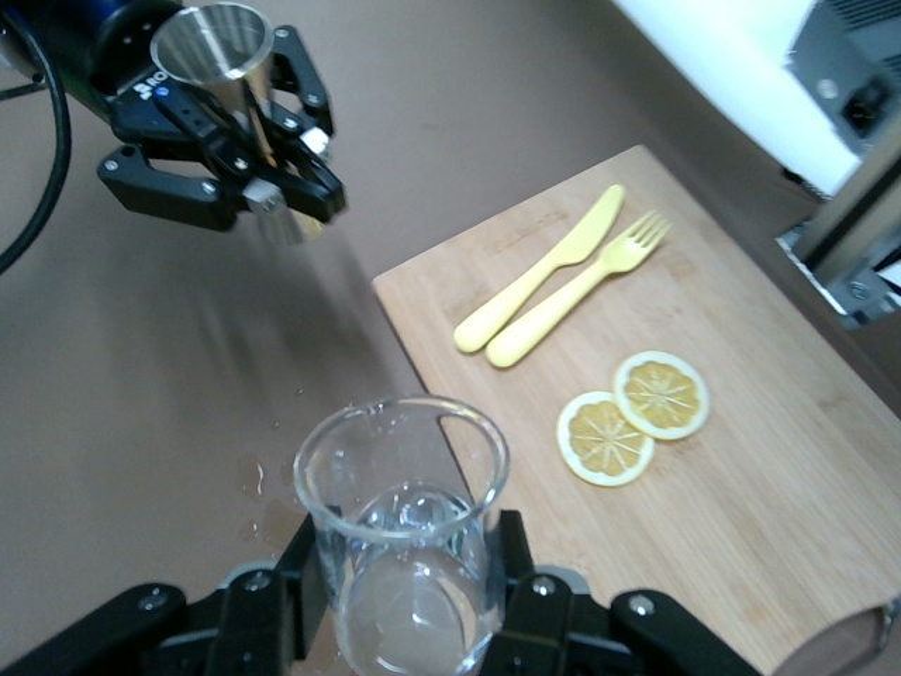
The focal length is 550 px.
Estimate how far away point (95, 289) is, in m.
0.44
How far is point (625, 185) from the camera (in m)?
0.41
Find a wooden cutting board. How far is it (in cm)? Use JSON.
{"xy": [762, 520], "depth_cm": 30.8}
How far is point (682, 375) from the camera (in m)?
0.34
